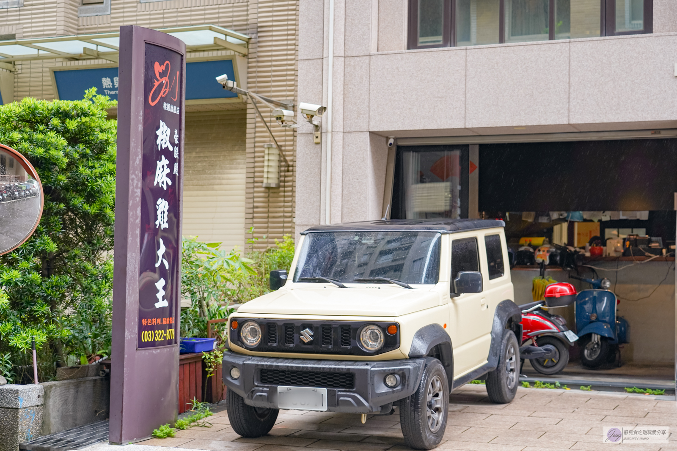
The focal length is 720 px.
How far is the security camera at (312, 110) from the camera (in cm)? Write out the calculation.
Endpoints: (298, 105), (325, 109)
True size ≈ 38.5 cm
Size in pixels = sqrt((325 - 298)^2 + (109 - 105)^2) = 27 px
Depth = focal length * true size / size in pixels = 720 * 38.5 / 27 = 1026.7 cm
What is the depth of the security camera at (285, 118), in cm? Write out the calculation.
Endpoints: (273, 110), (296, 127)
True size ≈ 42.3 cm
Size in pixels = sqrt((296 - 273)^2 + (127 - 110)^2) = 29 px
Depth = focal length * true size / size in pixels = 720 * 42.3 / 29 = 1050.2 cm
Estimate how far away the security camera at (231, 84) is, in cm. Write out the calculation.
Endpoints: (220, 75), (245, 94)
True size ≈ 42.4 cm
Size in pixels = sqrt((245 - 220)^2 + (94 - 75)^2) = 31 px
Depth = focal length * true size / size in pixels = 720 * 42.4 / 31 = 984.8 cm
